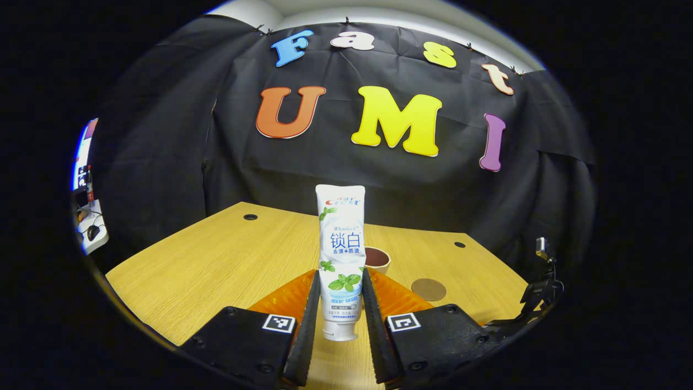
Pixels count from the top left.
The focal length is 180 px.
Q1. what's the real distance point <331, 155> to point <443, 103>
A1. The distance separating point <331, 155> and point <443, 103> is roughly 0.551 meters.

Q2. I need to know if point <422, 218> is closer than 0.9 meters to the camera. (yes/no)
A2. Yes.

Q3. Point <470, 157> is how far from the camera?
A3. From where the picture was taken, point <470, 157> is about 0.608 meters away.

Q4. i need the depth for point <399, 215>
A4. The distance from the camera to point <399, 215> is 0.657 meters.

Q5. Guess how far point <331, 155> is from the lens.
A5. Point <331, 155> has a depth from the camera of 0.631 meters.

Q6. depth of point <387, 213>
A6. Point <387, 213> appears at a camera distance of 0.656 meters.

Q7. What's the depth of point <443, 103> in this frame?
A7. Seen from the camera, point <443, 103> lies at a depth of 0.572 meters.

Q8. How far into the scene is point <481, 150>, counting from the camera?
A8. Point <481, 150> has a depth from the camera of 0.595 meters.

